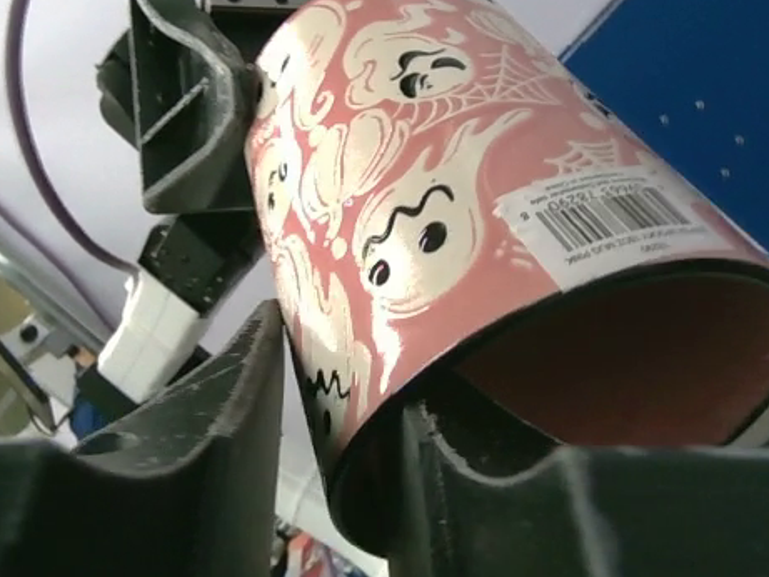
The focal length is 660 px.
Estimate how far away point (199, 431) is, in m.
0.077
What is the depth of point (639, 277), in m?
0.090
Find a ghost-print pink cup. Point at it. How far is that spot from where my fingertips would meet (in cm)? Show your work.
Where the fingertips would meet: at (333, 312), depth: about 14.9 cm
Ghost-print pink cup: at (462, 214), depth: about 10.7 cm
Ahead = object depth - fingertip depth = 10.7 - 14.9 = -4.2 cm
Right of the fingertips: about 2.2 cm
Down from the fingertips: about -2.2 cm
Distance = sqrt(ahead^2 + right^2 + down^2) = sqrt((-4.2)^2 + 2.2^2 + (-2.2)^2) = 5.2 cm
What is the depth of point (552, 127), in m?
0.117
